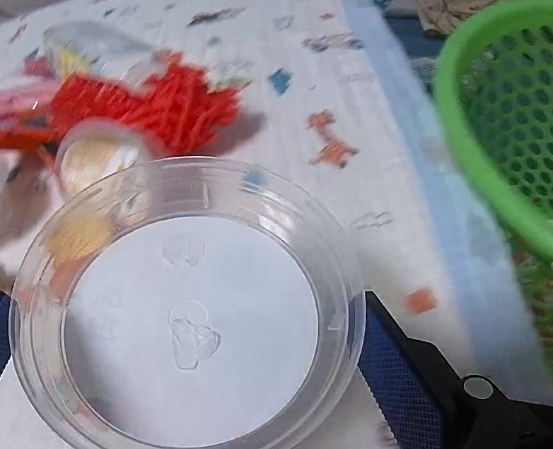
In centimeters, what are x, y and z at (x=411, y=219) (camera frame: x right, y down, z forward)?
(6.9, -0.1, 21.5)

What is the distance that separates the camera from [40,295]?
0.353 feet

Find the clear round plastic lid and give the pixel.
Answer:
(184, 332)

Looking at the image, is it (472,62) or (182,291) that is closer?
(182,291)

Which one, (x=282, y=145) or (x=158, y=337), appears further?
(x=282, y=145)

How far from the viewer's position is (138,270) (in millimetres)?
115

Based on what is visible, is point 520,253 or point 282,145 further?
point 282,145

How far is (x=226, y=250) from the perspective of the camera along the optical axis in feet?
0.390

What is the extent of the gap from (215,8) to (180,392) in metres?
0.406

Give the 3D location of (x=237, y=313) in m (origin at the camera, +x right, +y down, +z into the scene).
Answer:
(-0.010, 0.023, 0.112)

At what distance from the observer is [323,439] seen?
0.509 ft

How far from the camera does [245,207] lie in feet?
0.405

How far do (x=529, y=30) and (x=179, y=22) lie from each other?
33.1cm

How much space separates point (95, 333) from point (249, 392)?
0.044 metres

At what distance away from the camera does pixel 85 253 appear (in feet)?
0.376

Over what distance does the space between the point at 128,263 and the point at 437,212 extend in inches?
6.27

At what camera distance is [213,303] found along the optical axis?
0.113 metres

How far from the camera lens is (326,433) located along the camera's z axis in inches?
6.15
